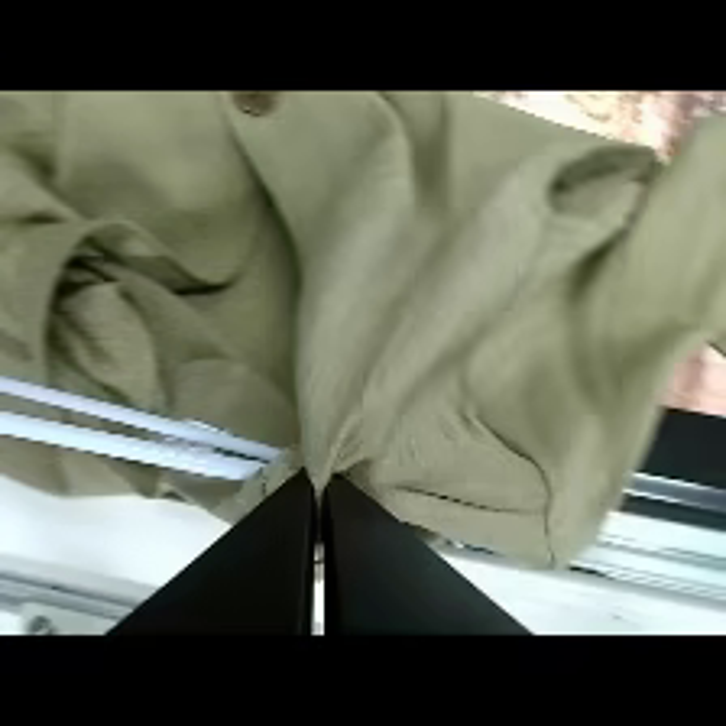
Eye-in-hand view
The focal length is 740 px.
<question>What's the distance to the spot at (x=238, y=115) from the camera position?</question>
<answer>Roughly 15.9 in</answer>
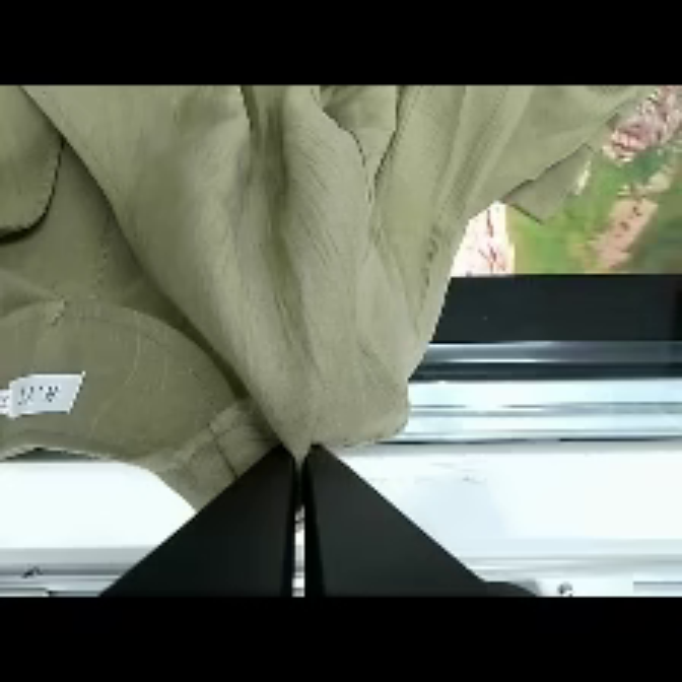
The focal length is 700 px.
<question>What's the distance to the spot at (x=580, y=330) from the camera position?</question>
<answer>Roughly 16.3 in</answer>
